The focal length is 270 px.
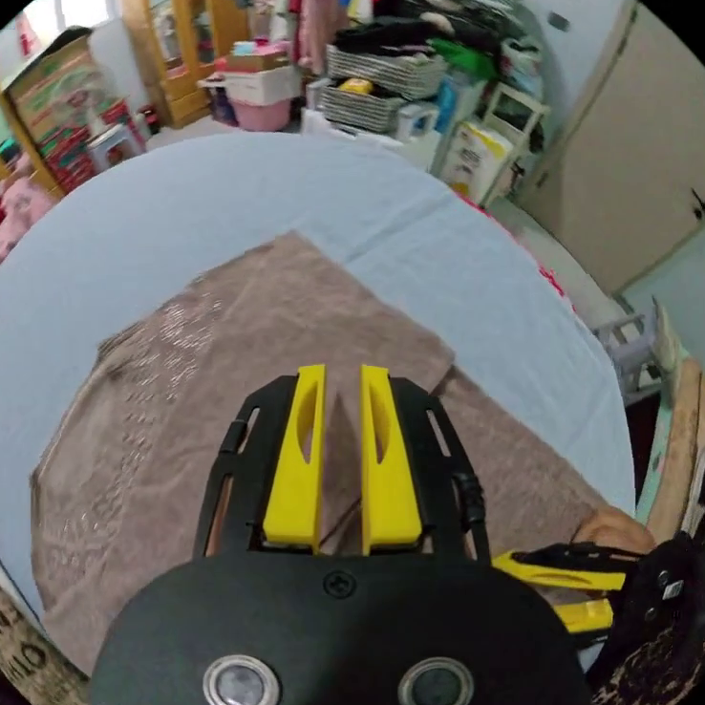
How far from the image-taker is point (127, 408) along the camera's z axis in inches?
6.36

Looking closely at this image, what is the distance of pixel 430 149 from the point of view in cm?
117.5

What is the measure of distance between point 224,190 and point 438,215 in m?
0.24

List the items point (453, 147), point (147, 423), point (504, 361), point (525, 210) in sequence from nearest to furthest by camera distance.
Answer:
point (147, 423) < point (504, 361) < point (453, 147) < point (525, 210)

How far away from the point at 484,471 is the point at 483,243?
0.747 feet

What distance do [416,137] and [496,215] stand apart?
780mm

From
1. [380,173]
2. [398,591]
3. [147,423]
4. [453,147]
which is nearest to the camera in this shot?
[398,591]

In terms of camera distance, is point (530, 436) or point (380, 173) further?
point (380, 173)

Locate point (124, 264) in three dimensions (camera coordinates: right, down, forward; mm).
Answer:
(-236, -99, 214)

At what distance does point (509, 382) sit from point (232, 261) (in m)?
0.26

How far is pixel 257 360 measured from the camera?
18.3 cm

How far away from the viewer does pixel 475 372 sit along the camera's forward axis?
20.5 cm

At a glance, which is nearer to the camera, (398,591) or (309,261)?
(398,591)

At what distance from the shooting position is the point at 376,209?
0.852 ft

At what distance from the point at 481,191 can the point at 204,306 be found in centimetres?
167.5

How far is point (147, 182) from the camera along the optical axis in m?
0.27

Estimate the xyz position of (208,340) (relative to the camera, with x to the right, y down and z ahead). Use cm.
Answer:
(-10.8, -1.0, 18.6)

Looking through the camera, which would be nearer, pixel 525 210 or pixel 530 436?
pixel 530 436

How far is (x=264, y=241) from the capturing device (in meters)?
0.23

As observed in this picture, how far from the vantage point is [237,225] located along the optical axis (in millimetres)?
233

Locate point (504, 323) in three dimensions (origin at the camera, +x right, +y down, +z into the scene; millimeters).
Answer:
(140, -29, 226)

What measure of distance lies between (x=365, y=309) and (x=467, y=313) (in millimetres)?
92

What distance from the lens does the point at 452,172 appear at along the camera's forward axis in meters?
1.34
